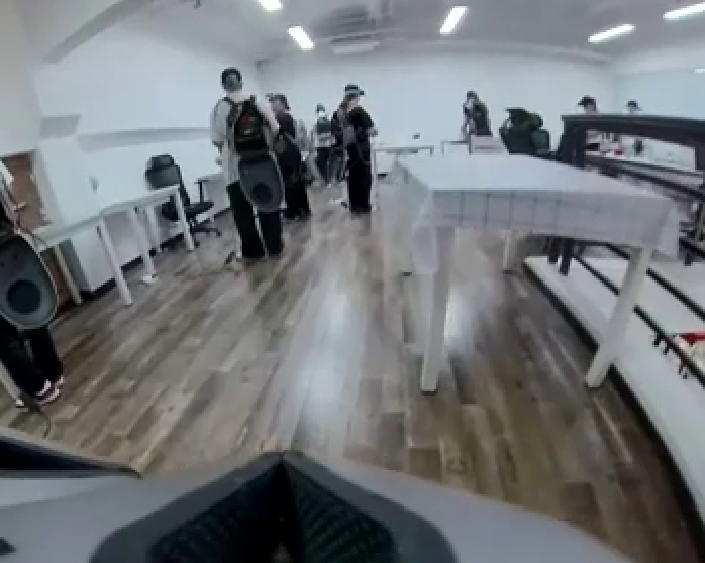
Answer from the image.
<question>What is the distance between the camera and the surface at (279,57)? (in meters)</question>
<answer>5.748 m</answer>
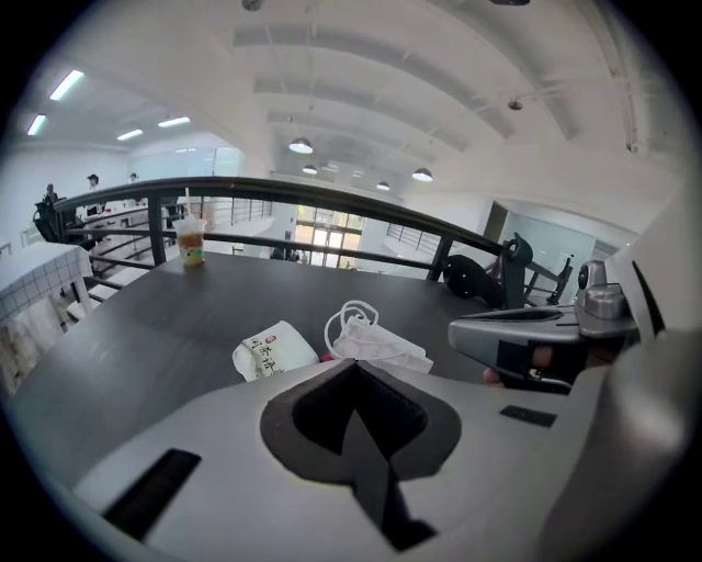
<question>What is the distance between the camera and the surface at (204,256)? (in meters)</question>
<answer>0.428 m</answer>
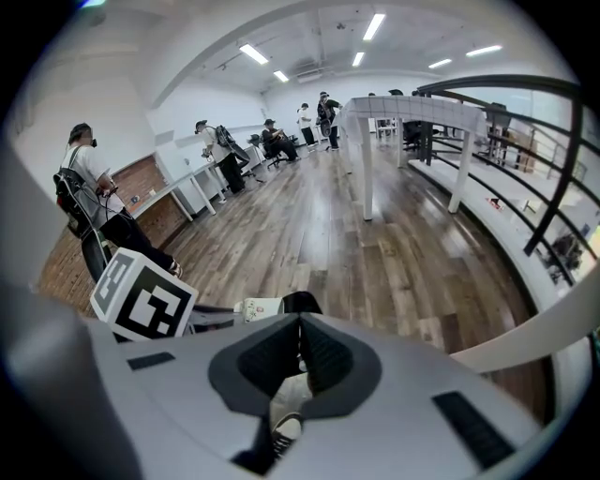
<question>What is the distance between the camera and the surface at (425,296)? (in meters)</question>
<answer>0.492 m</answer>
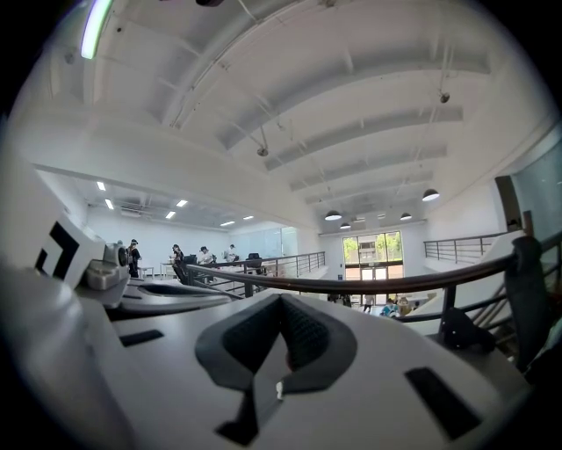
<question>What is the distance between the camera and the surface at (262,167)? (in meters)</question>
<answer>3.904 m</answer>
